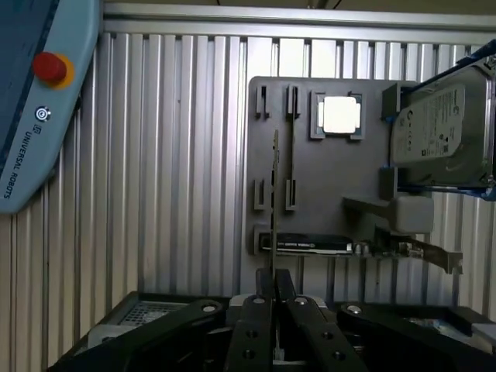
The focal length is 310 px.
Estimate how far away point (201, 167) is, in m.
0.376
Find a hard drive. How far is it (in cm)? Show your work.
Position in the image: (443, 129)
Endpoints: (442, 190), (443, 74)
Apparent size = √((443 − 442)² + (190 − 74)²) = 116 px
Real size ≈ 10.6 cm
Distance from the camera = focal length × real size / apparent size = 310 × 10.6 / 116 = 28.3 cm
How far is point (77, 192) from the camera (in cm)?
37.6
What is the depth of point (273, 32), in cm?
37.4
